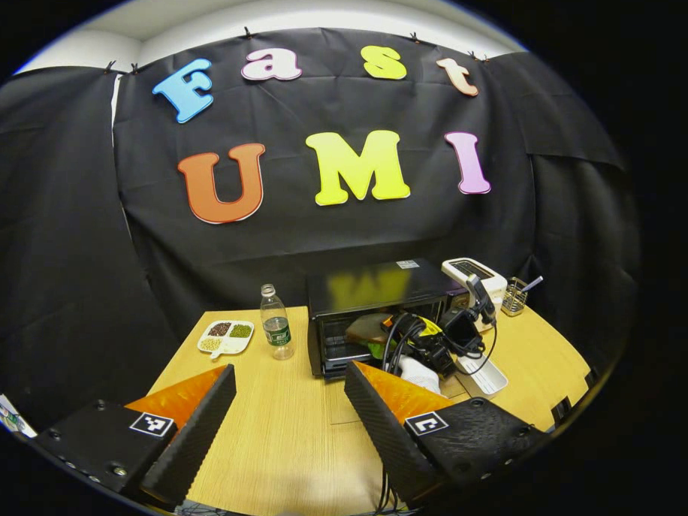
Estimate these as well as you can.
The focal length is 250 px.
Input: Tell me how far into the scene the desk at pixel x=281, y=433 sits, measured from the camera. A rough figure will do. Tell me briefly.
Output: Maybe 31 centimeters.
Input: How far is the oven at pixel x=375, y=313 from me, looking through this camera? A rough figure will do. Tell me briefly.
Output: That's 41 centimeters.
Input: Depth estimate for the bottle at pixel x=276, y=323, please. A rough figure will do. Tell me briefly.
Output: It's roughly 48 centimeters from the lens.
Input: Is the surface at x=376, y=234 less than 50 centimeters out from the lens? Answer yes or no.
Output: no
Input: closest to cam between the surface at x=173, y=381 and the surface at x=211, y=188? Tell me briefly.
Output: Should be the surface at x=173, y=381.
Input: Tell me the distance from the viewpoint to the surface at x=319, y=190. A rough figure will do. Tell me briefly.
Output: Estimated at 75 centimeters.
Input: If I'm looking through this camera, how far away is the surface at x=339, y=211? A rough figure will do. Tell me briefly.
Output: 78 centimeters or so.
